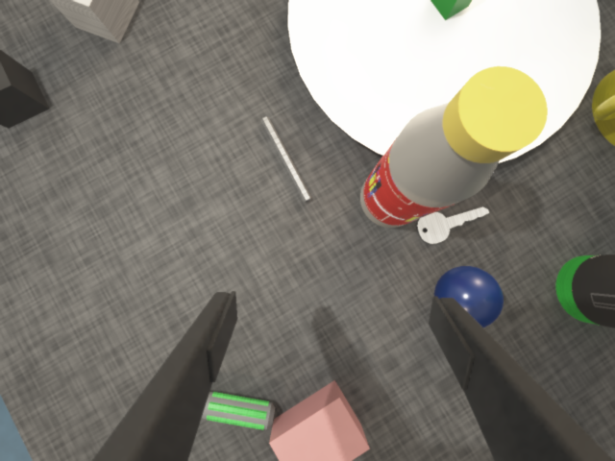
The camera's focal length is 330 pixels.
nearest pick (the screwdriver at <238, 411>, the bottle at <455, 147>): bottle
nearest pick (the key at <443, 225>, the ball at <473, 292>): ball
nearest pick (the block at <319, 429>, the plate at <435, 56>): block
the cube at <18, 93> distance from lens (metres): 0.24
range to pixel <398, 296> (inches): 10
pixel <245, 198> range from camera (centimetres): 26
